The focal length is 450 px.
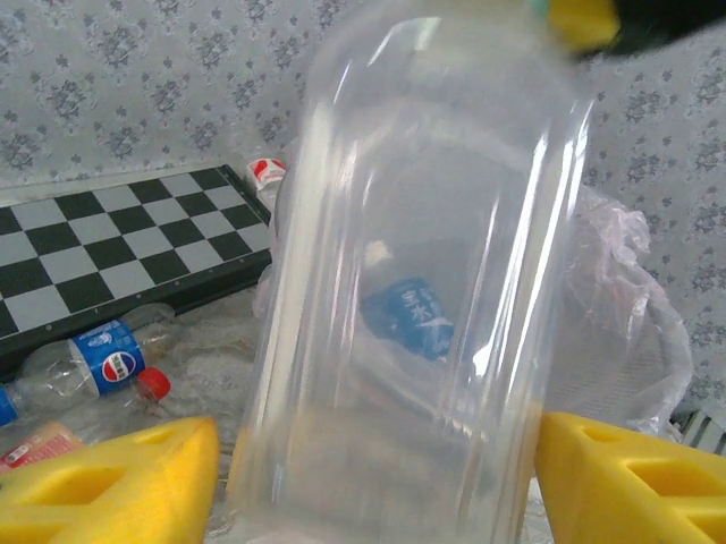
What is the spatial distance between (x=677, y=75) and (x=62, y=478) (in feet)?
2.482

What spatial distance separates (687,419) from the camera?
2.192ft

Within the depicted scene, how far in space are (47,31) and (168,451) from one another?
0.568 meters

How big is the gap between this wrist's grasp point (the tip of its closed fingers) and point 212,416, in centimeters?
38.4

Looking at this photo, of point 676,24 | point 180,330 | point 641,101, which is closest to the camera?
point 676,24

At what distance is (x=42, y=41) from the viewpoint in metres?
0.466

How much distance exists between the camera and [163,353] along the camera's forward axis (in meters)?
0.443

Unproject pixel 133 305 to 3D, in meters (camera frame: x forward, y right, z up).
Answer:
(0.435, -0.231, -0.032)

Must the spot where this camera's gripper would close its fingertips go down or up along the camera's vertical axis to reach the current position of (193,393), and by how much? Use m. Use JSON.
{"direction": "down", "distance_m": 0.085}

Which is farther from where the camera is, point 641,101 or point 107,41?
point 641,101

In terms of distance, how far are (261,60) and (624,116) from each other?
1.764 feet

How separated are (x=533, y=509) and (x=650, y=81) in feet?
1.910

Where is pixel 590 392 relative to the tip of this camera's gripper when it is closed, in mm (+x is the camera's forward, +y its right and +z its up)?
(207, 149, -46)

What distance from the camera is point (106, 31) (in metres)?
0.494

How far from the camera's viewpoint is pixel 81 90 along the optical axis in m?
0.520

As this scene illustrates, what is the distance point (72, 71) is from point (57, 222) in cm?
17.9

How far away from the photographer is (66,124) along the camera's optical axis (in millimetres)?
537

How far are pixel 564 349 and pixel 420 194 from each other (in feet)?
0.911

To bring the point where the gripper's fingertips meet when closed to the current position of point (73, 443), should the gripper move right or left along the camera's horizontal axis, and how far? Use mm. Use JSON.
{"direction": "left", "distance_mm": 218}

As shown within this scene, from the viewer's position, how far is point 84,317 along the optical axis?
1.344ft

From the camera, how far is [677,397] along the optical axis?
0.773 ft

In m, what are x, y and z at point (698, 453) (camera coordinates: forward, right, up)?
(0.070, 0.052, -0.029)

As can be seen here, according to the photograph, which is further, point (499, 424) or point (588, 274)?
point (588, 274)

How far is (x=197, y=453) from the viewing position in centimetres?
8.3

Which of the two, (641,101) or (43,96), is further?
(641,101)

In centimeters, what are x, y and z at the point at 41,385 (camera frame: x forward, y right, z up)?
(35.4, -26.4, -9.1)

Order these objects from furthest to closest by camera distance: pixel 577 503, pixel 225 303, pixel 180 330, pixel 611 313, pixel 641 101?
pixel 641 101
pixel 225 303
pixel 180 330
pixel 611 313
pixel 577 503
